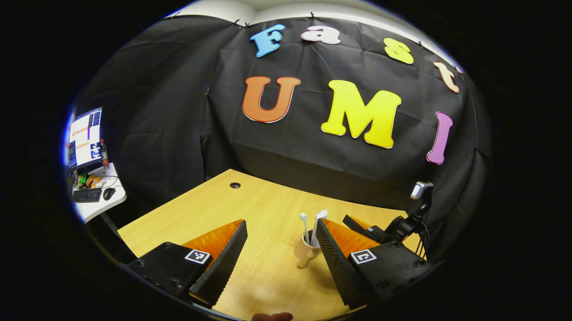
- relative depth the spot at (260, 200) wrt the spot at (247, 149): -16.4 centimetres
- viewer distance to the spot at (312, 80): 54.4 centimetres
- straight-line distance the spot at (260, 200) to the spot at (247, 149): 30.5 centimetres
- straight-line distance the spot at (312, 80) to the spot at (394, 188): 69.2 centimetres
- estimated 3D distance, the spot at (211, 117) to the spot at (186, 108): 16.1 centimetres
